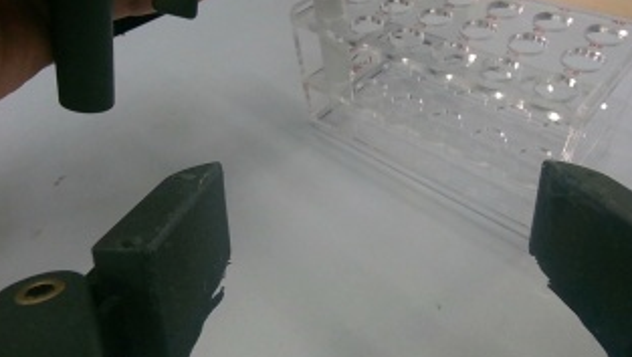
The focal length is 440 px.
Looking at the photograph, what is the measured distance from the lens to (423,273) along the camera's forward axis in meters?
0.194

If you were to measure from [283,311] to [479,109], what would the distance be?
122 millimetres

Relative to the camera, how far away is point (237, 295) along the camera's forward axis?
20.1 cm

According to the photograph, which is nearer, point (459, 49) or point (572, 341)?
point (572, 341)

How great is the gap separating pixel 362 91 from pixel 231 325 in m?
0.133

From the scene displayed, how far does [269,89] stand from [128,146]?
100 millimetres

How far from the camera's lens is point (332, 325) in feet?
0.601

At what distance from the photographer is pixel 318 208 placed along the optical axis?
231 mm

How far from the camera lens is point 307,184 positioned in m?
0.245

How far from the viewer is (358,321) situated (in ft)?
0.600

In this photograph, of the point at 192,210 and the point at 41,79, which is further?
the point at 41,79

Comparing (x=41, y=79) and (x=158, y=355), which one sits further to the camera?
(x=41, y=79)

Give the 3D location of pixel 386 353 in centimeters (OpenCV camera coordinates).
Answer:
(2.8, 7.0, 17.1)

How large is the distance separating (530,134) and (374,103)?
0.083 meters

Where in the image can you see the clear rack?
(467, 81)

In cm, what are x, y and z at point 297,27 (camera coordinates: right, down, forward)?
(-0.9, -7.9, 23.3)

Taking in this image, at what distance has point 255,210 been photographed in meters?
0.236

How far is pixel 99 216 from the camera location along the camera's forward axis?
25.0 cm
